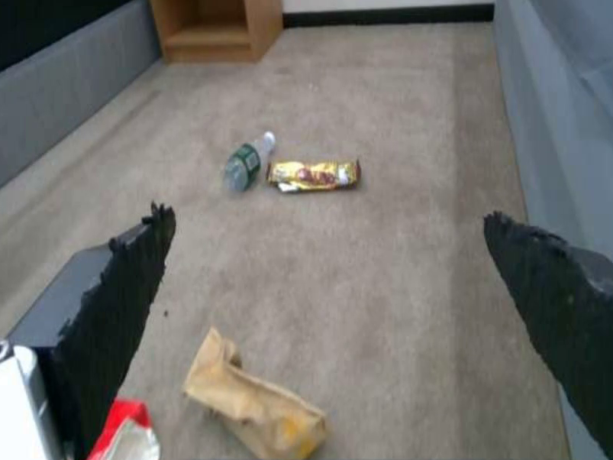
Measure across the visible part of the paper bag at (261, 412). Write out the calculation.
Real size ≈ 17.5 cm
Edge pixels: (193, 360), (313, 452)
Apparent size = √((313 − 193)² + (452 − 360)²) = 151 px
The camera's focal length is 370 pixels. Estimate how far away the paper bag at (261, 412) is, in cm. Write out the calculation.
Distance = focal length × real size ÷ apparent size = 370 × 17.5 ÷ 151 = 42.9 cm
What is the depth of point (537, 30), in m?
0.583
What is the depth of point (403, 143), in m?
0.901
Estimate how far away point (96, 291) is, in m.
0.082
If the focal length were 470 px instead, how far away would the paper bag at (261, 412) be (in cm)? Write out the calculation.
Distance = focal length × real size ÷ apparent size = 470 × 17.5 ÷ 151 = 54.5 cm
